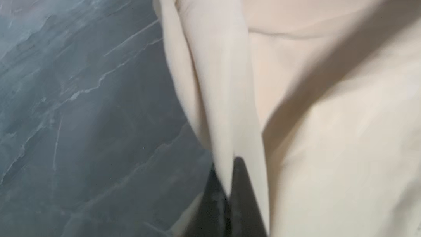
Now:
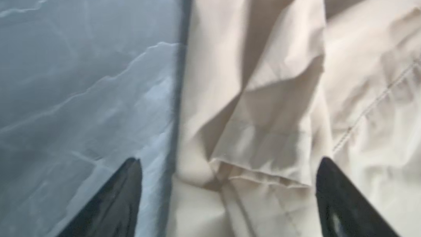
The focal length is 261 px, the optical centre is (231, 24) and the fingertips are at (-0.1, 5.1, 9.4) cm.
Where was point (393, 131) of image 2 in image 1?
out of view
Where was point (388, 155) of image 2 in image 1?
out of view
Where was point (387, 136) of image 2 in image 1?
out of view
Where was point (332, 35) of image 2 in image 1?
[401, 59]
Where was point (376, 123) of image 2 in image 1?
out of view
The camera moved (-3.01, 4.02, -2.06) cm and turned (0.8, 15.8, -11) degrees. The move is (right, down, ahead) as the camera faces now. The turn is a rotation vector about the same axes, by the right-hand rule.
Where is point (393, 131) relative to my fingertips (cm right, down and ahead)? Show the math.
Same point in image 1: out of view, so can't triangulate
Depth by eye ≈ 22.4 cm
Right of the camera ≈ 14.1 cm
Down from the camera ≈ 8.6 cm
Offset = (right, down, depth) - fingertips = (14.1, 8.6, 22.4) - (-0.1, 5.1, 9.4) = (14.2, 3.5, 13.0) cm
Is that point where the fingertips would close? no
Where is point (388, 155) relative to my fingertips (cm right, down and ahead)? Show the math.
Same point in image 1: out of view, so can't triangulate
Depth by eye ≈ 22.6 cm
Right of the camera ≈ 13.8 cm
Down from the camera ≈ 10.6 cm
Offset = (right, down, depth) - fingertips = (13.8, 10.6, 22.6) - (-0.1, 5.1, 9.4) = (13.9, 5.5, 13.2) cm
Is that point where the fingertips would close? no
